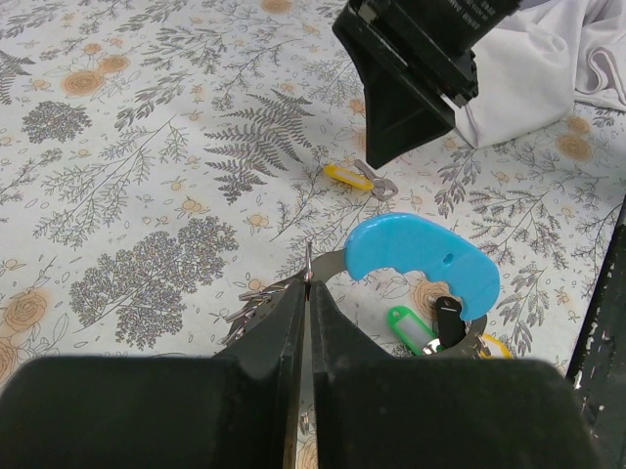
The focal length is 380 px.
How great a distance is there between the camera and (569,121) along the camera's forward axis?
0.431m

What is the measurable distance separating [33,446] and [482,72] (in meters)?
0.483

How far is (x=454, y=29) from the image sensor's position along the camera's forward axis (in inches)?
8.43

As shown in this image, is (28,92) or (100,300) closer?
(100,300)

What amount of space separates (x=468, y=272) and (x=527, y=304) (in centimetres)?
15.5

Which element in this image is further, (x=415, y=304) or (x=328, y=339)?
(x=415, y=304)

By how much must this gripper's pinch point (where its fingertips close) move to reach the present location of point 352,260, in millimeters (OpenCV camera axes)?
(19, -10, 9)

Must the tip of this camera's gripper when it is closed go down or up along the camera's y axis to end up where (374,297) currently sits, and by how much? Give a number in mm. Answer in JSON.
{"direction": "down", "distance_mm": 27}

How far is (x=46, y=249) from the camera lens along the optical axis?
0.295m

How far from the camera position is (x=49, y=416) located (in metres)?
0.031

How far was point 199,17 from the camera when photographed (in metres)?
0.469

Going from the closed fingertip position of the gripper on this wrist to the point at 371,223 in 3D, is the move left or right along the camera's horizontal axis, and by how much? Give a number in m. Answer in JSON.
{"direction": "right", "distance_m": 0.027}

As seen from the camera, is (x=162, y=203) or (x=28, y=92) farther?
(x=28, y=92)

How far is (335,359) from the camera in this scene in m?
0.075

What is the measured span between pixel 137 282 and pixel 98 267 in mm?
34

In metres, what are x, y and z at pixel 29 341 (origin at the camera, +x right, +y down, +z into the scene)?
(-0.197, 0.071, 0.260)

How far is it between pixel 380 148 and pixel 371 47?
0.080m

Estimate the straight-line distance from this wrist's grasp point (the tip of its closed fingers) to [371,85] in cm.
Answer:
16.0

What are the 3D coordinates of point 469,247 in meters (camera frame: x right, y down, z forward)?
(0.074, 0.004, 0.182)

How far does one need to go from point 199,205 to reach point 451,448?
0.322m

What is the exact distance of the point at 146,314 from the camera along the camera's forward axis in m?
0.277

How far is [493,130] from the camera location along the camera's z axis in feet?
1.302

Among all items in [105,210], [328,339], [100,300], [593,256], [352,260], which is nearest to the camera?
[328,339]

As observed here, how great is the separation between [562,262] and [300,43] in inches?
14.68

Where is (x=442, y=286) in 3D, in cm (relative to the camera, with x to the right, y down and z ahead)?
(10.4, 3.9, 31.0)

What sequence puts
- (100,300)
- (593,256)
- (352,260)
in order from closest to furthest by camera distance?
(352,260) → (100,300) → (593,256)

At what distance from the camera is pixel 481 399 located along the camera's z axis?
32 mm
